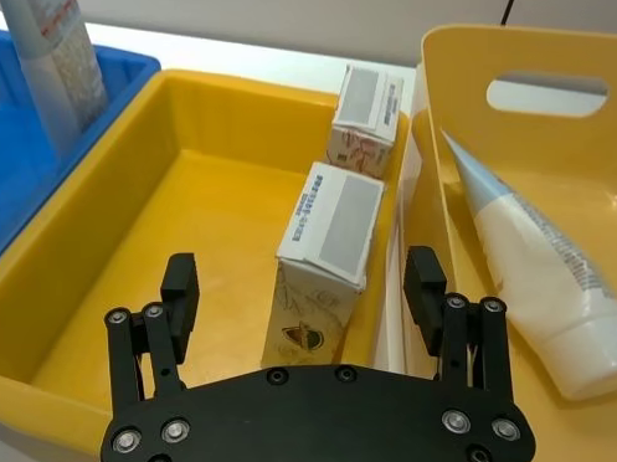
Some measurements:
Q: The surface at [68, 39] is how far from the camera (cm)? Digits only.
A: 26.0
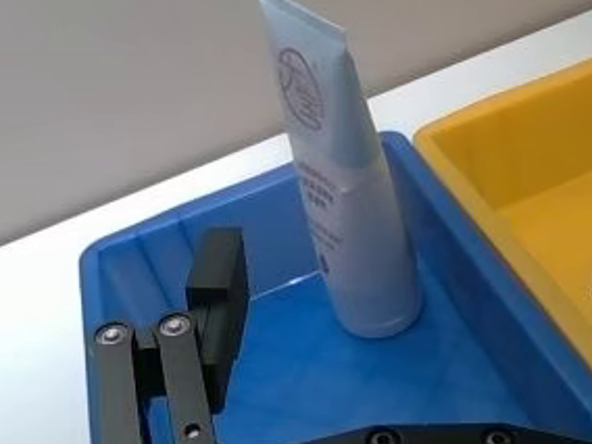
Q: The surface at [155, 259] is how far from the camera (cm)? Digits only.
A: 43.9
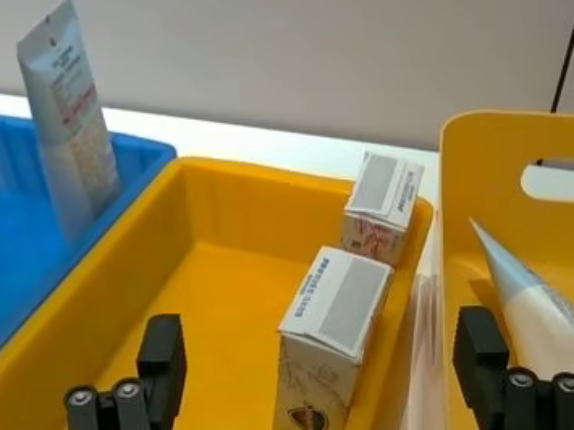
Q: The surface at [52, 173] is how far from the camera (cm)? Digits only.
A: 36.4
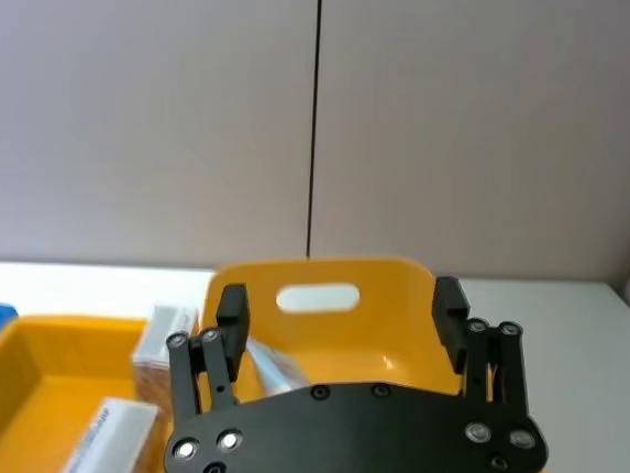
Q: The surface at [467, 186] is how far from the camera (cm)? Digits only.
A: 49.6
